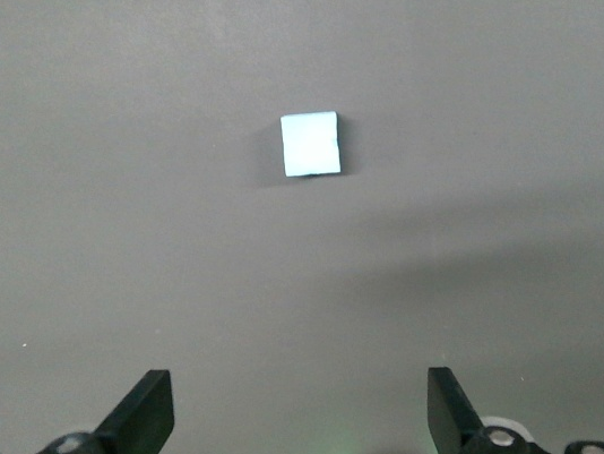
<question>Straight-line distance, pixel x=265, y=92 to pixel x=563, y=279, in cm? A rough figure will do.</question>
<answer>44 centimetres</answer>
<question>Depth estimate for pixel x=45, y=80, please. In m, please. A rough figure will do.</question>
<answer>0.52 metres</answer>
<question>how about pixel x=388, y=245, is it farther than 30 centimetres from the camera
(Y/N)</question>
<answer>Y</answer>
